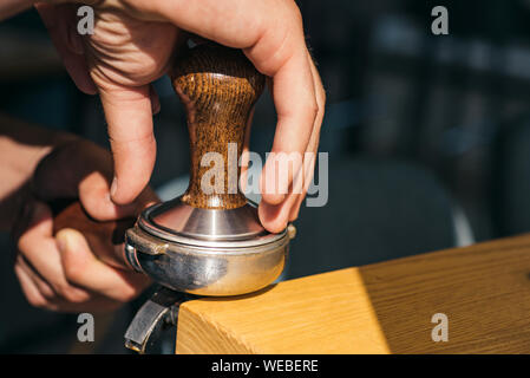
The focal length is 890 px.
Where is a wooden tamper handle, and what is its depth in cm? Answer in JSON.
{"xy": [216, 119], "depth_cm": 38.1}
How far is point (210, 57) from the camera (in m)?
0.37
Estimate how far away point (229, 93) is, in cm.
37.2
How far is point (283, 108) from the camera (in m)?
0.38
